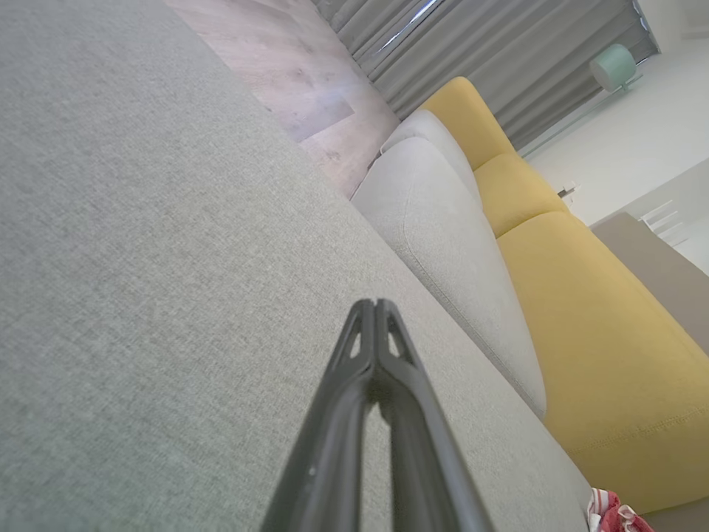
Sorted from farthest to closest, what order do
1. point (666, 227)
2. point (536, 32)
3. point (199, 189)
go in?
point (536, 32), point (666, 227), point (199, 189)

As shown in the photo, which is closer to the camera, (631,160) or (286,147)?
(286,147)

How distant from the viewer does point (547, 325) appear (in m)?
1.018

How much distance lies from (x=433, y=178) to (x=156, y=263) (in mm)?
949

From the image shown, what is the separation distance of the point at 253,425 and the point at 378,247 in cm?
25.7

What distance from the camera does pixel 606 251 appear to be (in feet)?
3.860

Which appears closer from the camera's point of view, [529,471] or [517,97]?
[529,471]

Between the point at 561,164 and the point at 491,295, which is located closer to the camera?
the point at 491,295

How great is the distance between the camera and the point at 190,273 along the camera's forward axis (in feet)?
0.580

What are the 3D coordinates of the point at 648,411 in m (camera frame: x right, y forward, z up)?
(0.587, 0.665, -0.291)

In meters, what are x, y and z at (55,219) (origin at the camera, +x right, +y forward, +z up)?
(-0.118, 0.145, 0.018)

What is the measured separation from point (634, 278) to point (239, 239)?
47.65 inches

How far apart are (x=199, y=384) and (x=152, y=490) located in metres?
0.041

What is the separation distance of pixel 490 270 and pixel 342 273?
0.679 m

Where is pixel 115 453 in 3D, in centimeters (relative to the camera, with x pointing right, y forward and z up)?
(-8.0, 11.9, -6.3)

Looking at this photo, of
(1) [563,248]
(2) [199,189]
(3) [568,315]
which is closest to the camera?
(2) [199,189]

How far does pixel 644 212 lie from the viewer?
166.7 centimetres

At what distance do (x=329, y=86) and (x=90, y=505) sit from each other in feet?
7.433

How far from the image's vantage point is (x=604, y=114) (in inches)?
105.76

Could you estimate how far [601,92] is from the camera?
9.968 feet

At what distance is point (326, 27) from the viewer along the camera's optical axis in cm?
302.8

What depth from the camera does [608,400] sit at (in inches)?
28.69

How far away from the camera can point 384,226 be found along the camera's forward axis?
669mm
